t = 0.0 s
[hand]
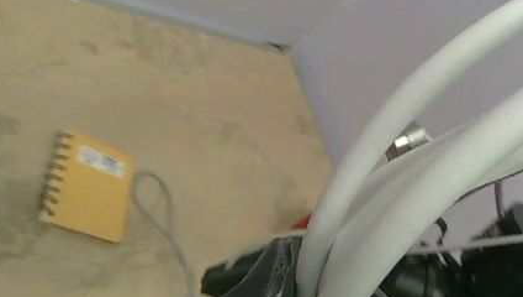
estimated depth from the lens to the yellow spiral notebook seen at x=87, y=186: 0.564 m
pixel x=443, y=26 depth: 0.807 m
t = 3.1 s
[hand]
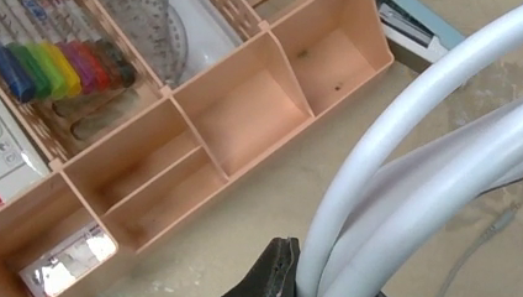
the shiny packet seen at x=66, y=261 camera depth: 0.401 m
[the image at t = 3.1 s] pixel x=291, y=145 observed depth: 0.413 m
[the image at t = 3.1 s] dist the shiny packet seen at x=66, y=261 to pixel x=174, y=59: 0.169 m
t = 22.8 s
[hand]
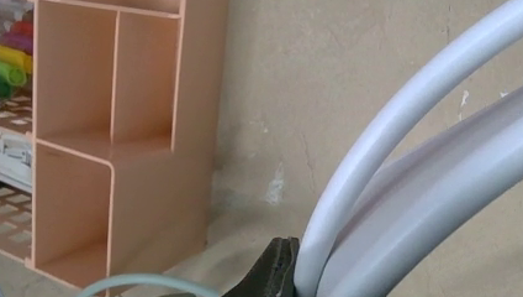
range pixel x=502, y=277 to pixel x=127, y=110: 0.240 m
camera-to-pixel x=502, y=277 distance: 0.278 m
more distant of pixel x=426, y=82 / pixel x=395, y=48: pixel x=395, y=48
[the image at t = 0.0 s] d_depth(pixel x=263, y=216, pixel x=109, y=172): 0.145 m
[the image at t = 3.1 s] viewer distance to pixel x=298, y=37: 0.423 m
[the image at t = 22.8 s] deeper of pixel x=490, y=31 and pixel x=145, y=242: pixel x=145, y=242
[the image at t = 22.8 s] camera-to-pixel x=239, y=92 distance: 0.355 m
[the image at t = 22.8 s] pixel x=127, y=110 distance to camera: 0.336 m
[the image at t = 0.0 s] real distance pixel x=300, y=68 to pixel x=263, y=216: 0.367 m
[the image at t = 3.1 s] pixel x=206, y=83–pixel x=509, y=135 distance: 0.319 m
